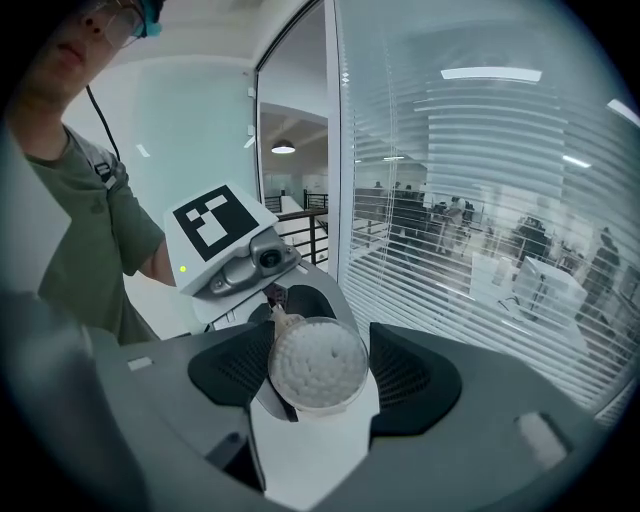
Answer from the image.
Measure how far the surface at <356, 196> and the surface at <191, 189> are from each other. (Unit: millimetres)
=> 1128 millimetres.
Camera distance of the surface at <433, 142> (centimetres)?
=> 23.2 centimetres.
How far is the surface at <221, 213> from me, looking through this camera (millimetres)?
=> 119 millimetres.
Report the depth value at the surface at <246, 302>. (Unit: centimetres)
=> 12.6 centimetres.
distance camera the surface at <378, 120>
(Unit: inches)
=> 11.8 inches.
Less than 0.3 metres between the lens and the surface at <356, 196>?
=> No.
